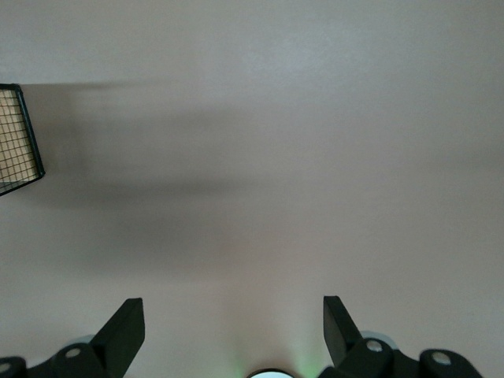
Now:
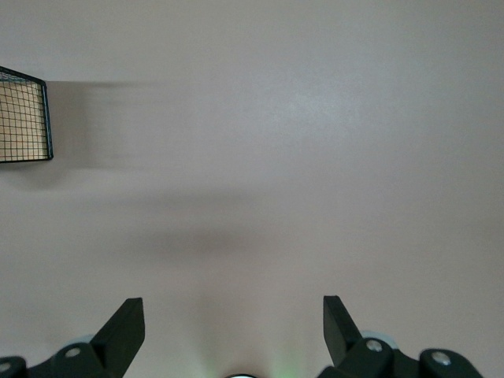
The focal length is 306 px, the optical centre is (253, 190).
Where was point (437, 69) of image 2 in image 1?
[488, 52]
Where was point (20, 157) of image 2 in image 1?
[6, 177]
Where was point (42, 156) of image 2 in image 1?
[32, 176]
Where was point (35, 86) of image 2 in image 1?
[8, 94]
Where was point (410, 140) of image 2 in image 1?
[449, 136]
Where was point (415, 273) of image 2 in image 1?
[442, 270]
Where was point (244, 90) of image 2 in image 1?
[262, 86]
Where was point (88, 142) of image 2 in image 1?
[84, 155]
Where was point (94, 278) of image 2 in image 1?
[109, 294]
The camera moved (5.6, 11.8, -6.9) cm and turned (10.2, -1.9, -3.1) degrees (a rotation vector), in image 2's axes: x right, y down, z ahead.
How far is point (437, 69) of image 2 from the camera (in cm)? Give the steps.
Same point in image 1: (488, 52)
Lens distortion: small
With the camera's turn undone = (488, 52) rotated by (-10.2, 1.9, 3.1) degrees = (496, 123)
Shift in x = 496 - 437 = 59 px
Pixels from centre = 496 - 253 = 243 px
Depth = (focal length * move right - pixels from centre * move ahead) / shift = (306 * 5.6 - 243 * (-6.9)) / 59 = (1713.6 - (-1676.7)) / 59 = 3390.3 / 59 = 57.5 cm
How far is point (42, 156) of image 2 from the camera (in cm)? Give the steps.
Same point in image 1: (32, 176)
Lens distortion: small
With the camera's turn undone = (32, 176) rotated by (-10.2, 1.9, 3.1) degrees = (46, 219)
Shift in y = 219 - 156 = 63 px
Pixels from centre = 219 - 190 = 29 px
Depth = (focal length * move down - pixels from centre * move ahead) / shift = (306 * 11.8 - 29 * (-6.9)) / 63 = (3610.8 - (-200.1)) / 63 = 3810.9 / 63 = 60.5 cm
